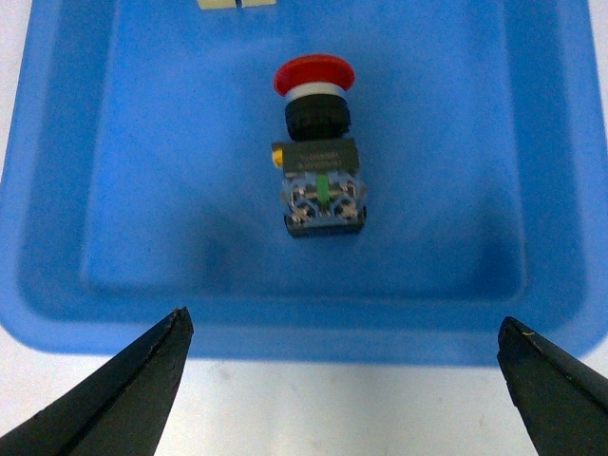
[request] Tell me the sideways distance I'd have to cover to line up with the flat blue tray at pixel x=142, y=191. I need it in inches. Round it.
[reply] Left: 4 in
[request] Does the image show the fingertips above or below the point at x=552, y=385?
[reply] Above
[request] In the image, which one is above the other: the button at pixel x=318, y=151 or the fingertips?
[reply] The button at pixel x=318, y=151
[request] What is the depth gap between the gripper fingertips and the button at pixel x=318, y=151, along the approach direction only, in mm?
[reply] 91 mm
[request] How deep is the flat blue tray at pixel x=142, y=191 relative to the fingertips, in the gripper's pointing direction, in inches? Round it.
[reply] 4 in
